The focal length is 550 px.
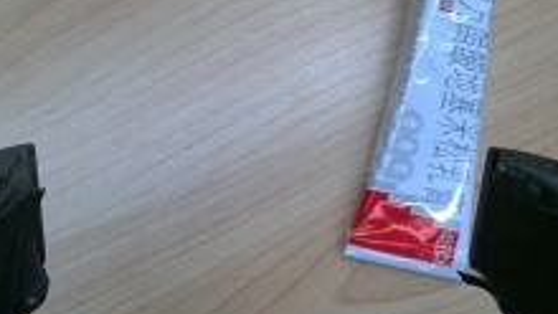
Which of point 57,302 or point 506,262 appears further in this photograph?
point 57,302

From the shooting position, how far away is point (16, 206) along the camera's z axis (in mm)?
82

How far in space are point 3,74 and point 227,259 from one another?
0.085 m

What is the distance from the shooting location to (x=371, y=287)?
0.515 feet

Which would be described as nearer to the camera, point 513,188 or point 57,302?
point 513,188

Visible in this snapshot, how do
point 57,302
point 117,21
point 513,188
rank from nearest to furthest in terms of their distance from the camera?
point 513,188
point 57,302
point 117,21

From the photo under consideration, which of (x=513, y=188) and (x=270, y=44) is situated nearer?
(x=513, y=188)

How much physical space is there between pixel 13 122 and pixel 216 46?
6.4 centimetres

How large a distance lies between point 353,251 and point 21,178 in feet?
0.314

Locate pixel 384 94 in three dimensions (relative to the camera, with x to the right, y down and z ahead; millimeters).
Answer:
(31, -18, 171)

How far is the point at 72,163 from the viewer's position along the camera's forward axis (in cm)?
15.0

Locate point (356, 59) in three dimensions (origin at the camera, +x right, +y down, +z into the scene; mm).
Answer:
(23, -29, 172)

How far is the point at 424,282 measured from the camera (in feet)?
0.525

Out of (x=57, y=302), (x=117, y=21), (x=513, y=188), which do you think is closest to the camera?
(x=513, y=188)

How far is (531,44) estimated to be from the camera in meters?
0.183

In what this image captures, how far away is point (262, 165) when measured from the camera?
0.160m

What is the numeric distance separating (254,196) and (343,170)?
0.089 feet

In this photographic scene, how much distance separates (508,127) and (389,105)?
0.039 m

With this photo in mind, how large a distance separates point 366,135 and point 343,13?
3.9 centimetres

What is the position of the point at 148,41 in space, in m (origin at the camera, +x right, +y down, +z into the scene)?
(-0.039, -0.035, 0.162)

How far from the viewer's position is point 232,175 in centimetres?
15.7

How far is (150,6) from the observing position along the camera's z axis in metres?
0.165

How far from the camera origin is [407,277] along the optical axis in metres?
0.159
